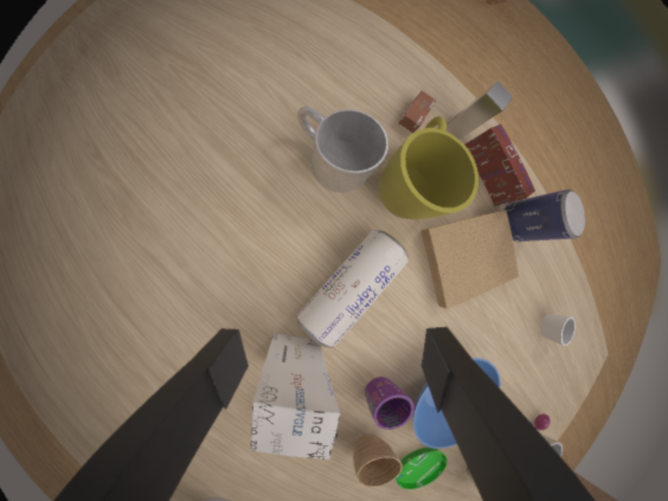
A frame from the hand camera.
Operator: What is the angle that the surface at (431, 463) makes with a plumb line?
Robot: approximately 89 degrees
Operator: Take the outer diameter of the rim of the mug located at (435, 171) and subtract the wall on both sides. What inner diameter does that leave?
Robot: approximately 80 millimetres
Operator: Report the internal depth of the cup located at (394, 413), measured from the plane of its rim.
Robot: approximately 57 millimetres
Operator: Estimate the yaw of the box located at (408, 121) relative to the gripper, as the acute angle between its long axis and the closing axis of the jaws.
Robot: approximately 59 degrees
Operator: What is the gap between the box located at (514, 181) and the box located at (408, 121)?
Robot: approximately 73 millimetres
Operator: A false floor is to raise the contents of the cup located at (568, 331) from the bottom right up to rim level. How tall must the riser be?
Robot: approximately 49 millimetres
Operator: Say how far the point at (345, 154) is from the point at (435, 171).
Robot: approximately 114 millimetres
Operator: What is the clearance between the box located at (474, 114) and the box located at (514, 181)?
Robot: approximately 10 millimetres
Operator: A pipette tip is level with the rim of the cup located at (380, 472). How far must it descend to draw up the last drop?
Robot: approximately 60 millimetres
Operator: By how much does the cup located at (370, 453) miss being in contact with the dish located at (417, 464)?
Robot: approximately 48 millimetres
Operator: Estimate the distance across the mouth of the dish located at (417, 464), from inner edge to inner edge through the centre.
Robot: approximately 92 millimetres
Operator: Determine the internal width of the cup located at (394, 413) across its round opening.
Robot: approximately 43 millimetres
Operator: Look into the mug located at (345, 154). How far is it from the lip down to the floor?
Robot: approximately 71 millimetres
